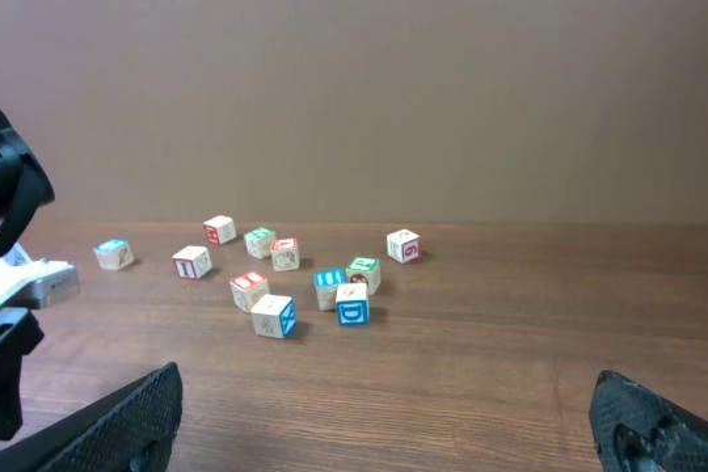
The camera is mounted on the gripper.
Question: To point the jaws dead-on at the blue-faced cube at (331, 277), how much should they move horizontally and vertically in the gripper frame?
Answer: 2.4 in to the left / 6.0 in down

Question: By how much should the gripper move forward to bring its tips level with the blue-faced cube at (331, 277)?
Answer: 12.2 in

